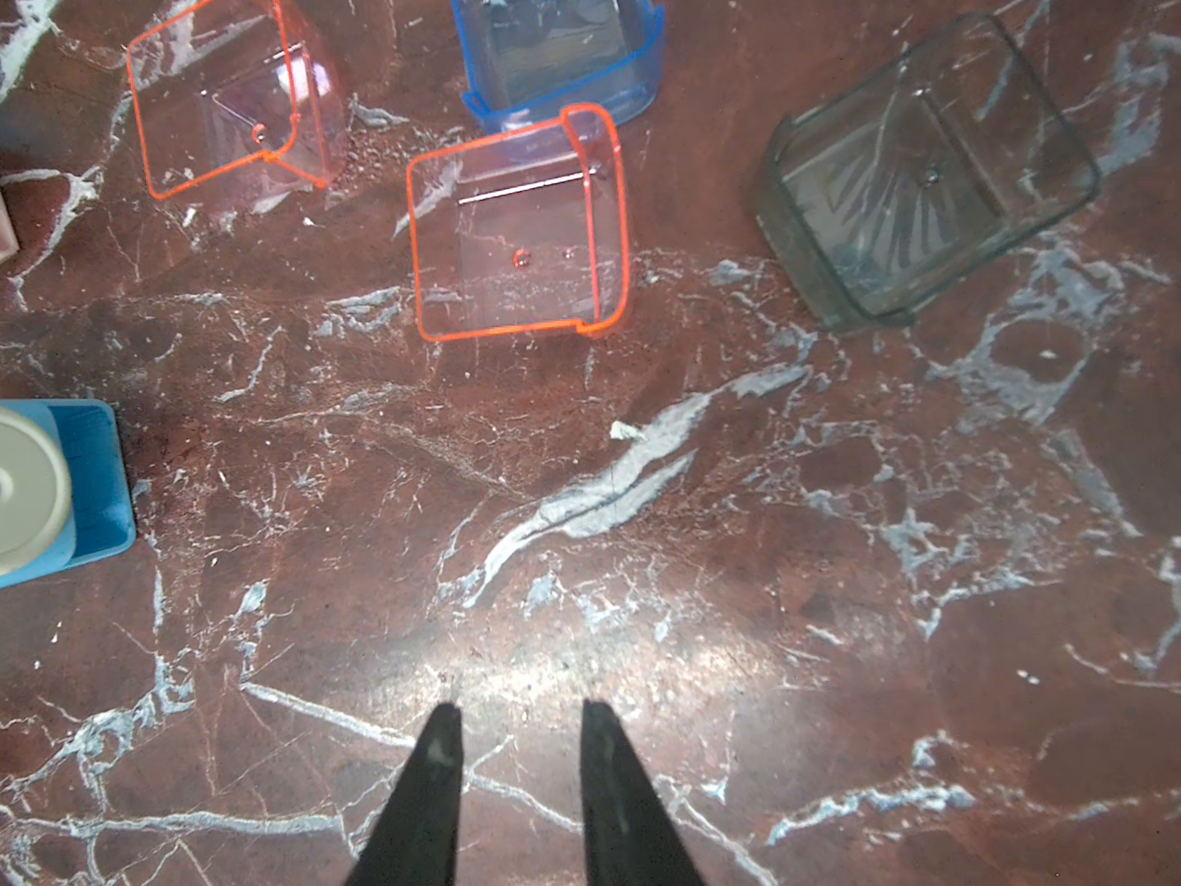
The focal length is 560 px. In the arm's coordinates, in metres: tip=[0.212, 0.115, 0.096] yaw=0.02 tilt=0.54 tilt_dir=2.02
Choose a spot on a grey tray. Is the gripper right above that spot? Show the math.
Grey tray: at (926, 174)
Where the gripper would land: (587, 590)
Error right in the picture: about 0.095 m
Error up in the picture: about 0.115 m
Picture right, in the arm's axes = (cos(yaw), sin(yaw)) = (cos(0.02), sin(0.02)) = (1.000, 0.020)
Picture up, in the arm's axes = (-sin(yaw), cos(yaw)) = (-0.020, 1.000)
Move = error right * picture right + error up * picture up = 0.095 * (1.000, 0.020) + 0.115 * (-0.020, 1.000) = (0.093, 0.117) m
Target = tip + move = (0.212, 0.115) + (0.093, 0.117) = (0.305, 0.232) m
Length of the move = sqrt(0.093^2 + 0.117^2) = 0.149 m
Lined up (within 0.02 m)? 0.149 >= 0.02, so no
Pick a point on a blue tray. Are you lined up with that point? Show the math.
Blue tray: at (553, 25)
Where the gripper would land: (587, 590)
Error right in the picture: about -0.011 m
Error up in the picture: about 0.169 m
Picture right, in the arm's axes = (cos(yaw), sin(yaw)) = (cos(0.02), sin(0.02)) = (1.000, 0.020)
Picture up, in the arm's axes = (-sin(yaw), cos(yaw)) = (-0.020, 1.000)
Move = error right * picture right + error up * picture up = -0.011 * (1.000, 0.020) + 0.169 * (-0.020, 1.000) = (-0.014, 0.169) m
Target = tip + move = (0.212, 0.115) + (-0.014, 0.169) = (0.198, 0.284) m
Length of the move = sqrt((-0.014)^2 + 0.169^2) = 0.170 m
Lined up (within 0.02 m)? 0.170 >= 0.02, so no
